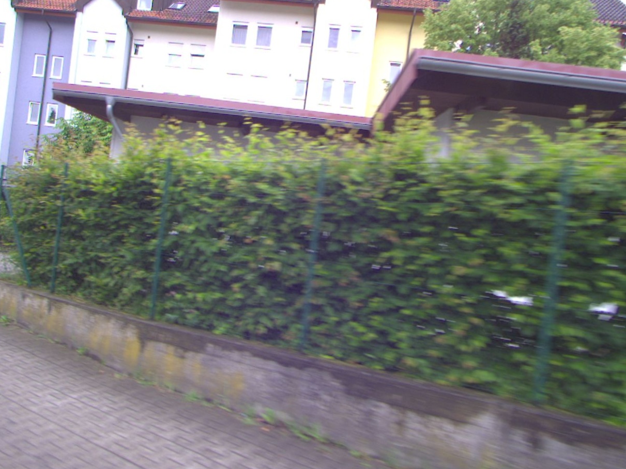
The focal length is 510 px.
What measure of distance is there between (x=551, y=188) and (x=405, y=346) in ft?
4.97

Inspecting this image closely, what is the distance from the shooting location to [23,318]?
20.2 feet

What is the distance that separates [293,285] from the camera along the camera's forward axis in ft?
15.0

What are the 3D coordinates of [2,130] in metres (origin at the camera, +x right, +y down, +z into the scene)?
(-18.45, -5.95, 29.37)

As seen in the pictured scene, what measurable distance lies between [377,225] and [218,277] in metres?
1.66

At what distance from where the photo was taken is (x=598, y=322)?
360 centimetres

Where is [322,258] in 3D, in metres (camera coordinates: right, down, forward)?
(0.09, 0.23, 5.01)

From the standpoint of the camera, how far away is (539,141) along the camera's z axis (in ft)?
12.9

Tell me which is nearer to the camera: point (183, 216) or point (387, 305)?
point (387, 305)

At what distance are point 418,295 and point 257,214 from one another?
5.46 ft

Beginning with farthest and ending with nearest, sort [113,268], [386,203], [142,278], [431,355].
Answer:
[113,268], [142,278], [386,203], [431,355]

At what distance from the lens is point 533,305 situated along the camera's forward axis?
3672mm

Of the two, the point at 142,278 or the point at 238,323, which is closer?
the point at 238,323

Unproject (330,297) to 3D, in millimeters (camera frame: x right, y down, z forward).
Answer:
(141, 528, 4395)

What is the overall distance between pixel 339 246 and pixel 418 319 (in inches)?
35.8

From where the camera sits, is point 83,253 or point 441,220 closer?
point 441,220

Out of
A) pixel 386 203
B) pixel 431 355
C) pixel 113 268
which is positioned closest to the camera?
pixel 431 355

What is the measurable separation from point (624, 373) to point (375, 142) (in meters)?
2.41

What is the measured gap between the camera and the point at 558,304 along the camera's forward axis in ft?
11.0

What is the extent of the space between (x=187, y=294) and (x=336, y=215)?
6.37 ft

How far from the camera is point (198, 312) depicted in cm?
514

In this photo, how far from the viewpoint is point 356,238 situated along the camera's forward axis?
4.37 meters

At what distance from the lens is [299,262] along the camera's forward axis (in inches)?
179
